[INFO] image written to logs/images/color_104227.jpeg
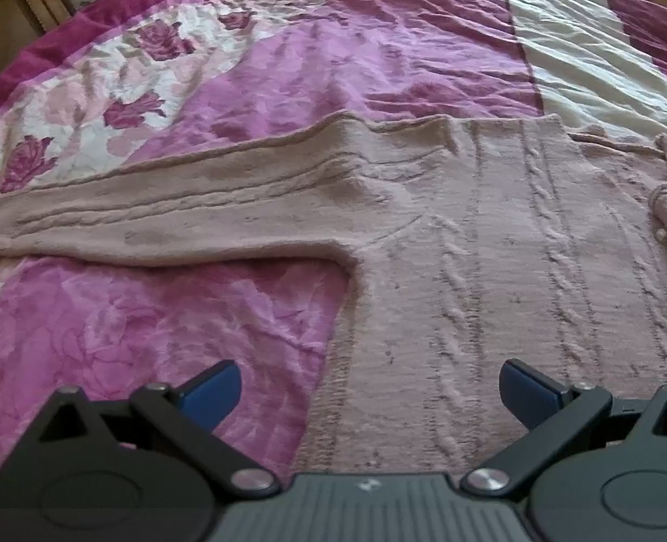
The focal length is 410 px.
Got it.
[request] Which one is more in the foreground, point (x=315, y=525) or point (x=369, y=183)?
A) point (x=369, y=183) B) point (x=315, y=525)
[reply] B
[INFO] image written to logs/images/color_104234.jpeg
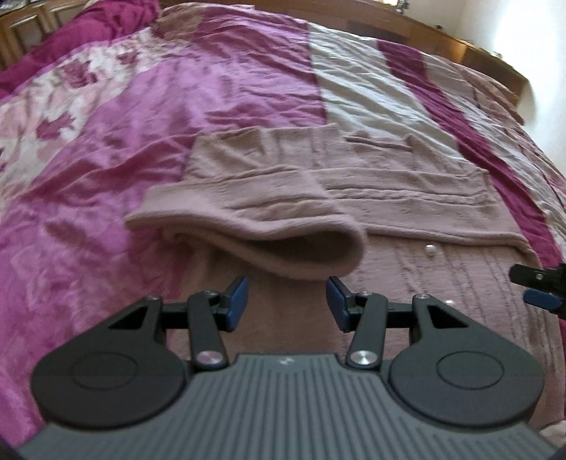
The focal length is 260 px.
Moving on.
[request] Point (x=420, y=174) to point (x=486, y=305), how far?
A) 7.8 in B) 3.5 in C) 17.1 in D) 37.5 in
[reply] A
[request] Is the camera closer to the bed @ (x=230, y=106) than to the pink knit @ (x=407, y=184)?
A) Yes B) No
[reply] B
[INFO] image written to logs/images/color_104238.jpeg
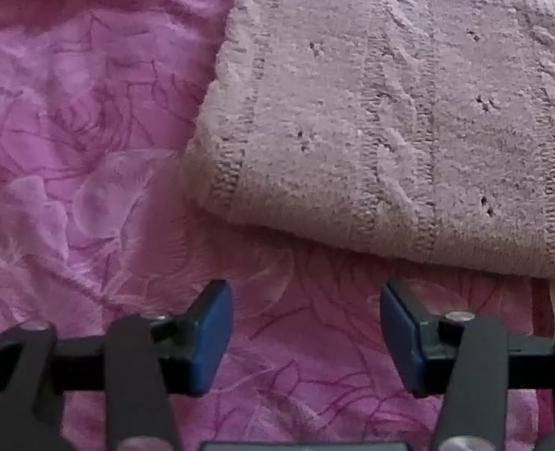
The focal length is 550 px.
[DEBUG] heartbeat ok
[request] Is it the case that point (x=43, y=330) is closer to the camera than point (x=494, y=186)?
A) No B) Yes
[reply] B
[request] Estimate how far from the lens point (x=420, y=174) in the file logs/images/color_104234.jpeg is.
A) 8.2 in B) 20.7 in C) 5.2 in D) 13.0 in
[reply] D
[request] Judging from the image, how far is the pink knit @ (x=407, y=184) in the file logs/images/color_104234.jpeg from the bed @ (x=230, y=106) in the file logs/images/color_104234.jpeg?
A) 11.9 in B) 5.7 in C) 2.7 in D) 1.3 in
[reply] A
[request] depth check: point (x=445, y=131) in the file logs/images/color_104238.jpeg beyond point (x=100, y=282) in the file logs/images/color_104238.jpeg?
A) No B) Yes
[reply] B
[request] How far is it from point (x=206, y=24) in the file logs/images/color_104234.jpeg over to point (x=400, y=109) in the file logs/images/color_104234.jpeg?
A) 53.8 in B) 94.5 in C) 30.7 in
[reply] C
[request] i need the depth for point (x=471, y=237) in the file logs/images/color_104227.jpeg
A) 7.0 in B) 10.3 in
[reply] B
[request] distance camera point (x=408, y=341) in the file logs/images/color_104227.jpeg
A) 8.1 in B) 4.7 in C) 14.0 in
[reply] A
